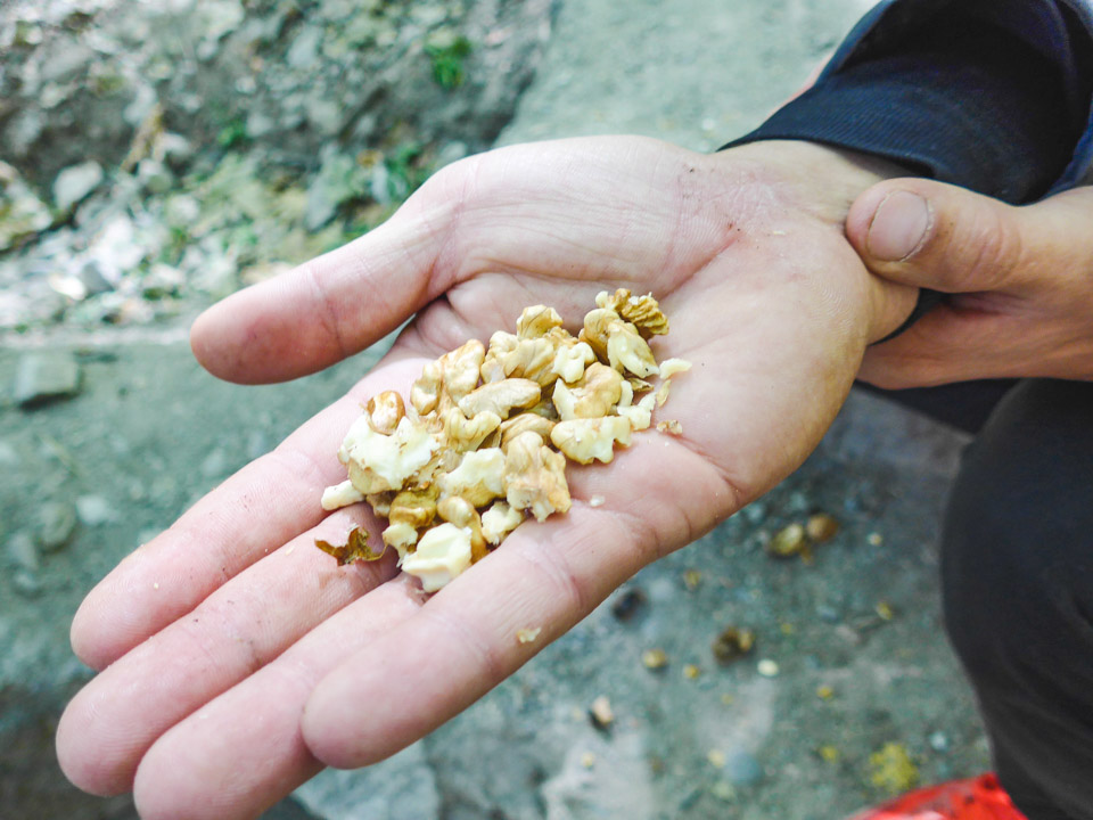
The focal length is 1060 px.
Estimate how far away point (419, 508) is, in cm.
23.0
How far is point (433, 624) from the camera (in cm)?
20.4
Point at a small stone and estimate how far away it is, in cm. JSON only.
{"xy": [46, 378], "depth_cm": 37.0}
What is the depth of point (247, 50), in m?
0.50
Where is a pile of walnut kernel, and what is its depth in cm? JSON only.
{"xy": [501, 433], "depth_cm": 24.1}
